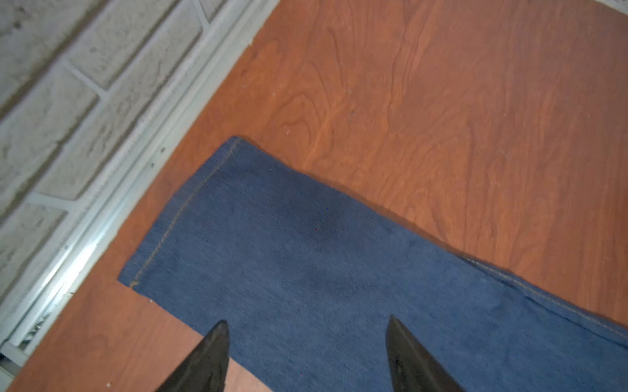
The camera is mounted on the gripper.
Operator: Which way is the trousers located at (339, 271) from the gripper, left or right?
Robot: Right
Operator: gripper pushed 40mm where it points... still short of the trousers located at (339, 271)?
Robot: Yes
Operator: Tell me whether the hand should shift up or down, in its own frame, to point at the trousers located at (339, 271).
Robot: Down
